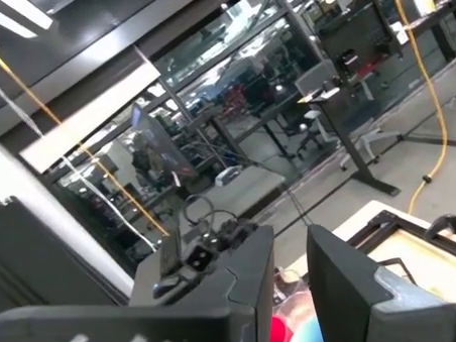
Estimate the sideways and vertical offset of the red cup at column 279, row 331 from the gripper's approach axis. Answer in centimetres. It's 1.1 centimetres right and 26.7 centimetres down.
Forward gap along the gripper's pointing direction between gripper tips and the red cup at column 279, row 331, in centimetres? It's 22.5 centimetres.
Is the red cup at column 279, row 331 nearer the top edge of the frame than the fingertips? No.
